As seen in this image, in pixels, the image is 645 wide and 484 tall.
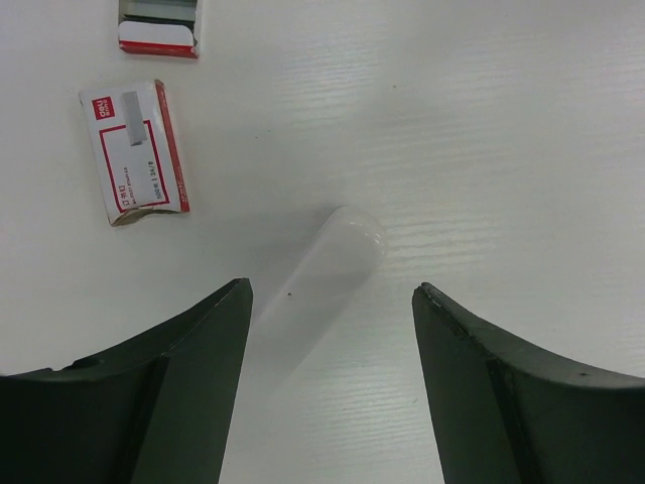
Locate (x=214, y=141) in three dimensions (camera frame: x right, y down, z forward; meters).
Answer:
(-0.060, -0.053, 0.206)

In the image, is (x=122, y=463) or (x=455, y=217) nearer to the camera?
(x=122, y=463)

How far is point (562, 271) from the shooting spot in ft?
0.711

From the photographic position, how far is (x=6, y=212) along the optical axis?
0.677 feet

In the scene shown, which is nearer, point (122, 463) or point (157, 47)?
point (122, 463)

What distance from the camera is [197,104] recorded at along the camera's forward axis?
0.671 feet

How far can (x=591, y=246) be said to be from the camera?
216 mm

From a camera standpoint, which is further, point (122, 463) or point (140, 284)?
point (140, 284)

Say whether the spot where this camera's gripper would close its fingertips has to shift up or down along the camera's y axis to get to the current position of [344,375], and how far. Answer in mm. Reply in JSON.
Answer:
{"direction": "down", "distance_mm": 55}

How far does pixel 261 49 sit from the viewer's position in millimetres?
203

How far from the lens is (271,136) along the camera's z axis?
8.14 inches

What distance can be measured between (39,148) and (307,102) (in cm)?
14.3

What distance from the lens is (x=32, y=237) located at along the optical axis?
0.682 feet

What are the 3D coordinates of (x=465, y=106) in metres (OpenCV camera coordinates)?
(0.073, -0.072, 0.208)

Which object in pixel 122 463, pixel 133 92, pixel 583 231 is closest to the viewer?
pixel 122 463

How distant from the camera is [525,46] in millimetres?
206

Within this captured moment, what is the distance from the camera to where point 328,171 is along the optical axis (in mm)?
209

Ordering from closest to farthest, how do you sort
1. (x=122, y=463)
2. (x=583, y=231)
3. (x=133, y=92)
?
(x=122, y=463), (x=133, y=92), (x=583, y=231)

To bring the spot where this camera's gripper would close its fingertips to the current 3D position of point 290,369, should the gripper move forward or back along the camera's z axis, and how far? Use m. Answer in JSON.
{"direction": "forward", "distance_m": 0.029}

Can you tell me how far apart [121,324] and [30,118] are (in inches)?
4.62

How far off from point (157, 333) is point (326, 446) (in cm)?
16.2

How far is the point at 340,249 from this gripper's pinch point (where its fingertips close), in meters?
0.024

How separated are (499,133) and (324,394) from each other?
171 mm

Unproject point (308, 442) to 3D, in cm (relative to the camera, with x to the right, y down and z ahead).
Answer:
(-1.1, 11.3, 22.1)

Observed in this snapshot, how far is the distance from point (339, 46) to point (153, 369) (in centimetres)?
18.5

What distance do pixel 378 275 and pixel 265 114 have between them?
104 millimetres

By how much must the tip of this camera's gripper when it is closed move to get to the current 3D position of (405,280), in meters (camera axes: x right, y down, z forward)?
(0.042, 0.002, 0.066)
